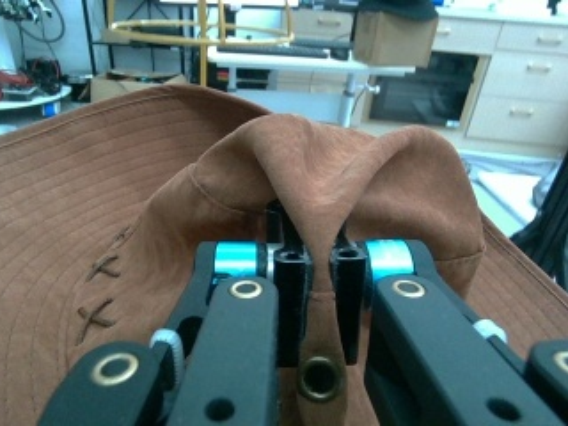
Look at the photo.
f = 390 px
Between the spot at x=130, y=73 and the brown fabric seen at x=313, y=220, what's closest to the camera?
That's the brown fabric seen at x=313, y=220.
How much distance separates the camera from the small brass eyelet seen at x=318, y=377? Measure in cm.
About 8.6 centimeters.
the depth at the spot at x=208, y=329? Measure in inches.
Around 2.4 inches.
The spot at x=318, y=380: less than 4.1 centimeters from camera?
no
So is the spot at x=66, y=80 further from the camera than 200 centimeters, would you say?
yes
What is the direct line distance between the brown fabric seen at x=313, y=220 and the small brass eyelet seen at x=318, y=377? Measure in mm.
It comes to 35 millimeters.
